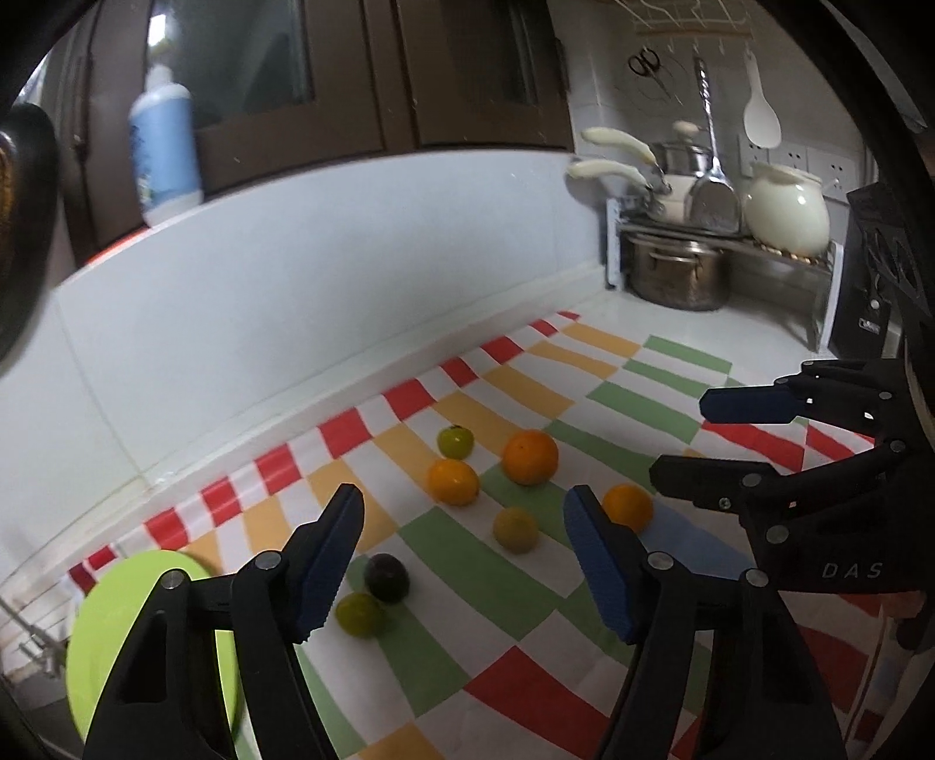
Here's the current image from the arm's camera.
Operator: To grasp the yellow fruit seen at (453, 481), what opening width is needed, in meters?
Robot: 0.035 m
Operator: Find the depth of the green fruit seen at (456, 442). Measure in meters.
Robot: 0.281 m
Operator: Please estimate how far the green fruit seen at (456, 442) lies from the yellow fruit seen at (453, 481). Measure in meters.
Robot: 0.046 m
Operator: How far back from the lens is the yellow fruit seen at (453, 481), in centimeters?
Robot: 24.1 cm
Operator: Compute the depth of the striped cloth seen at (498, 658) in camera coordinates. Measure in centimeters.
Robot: 15.4 cm
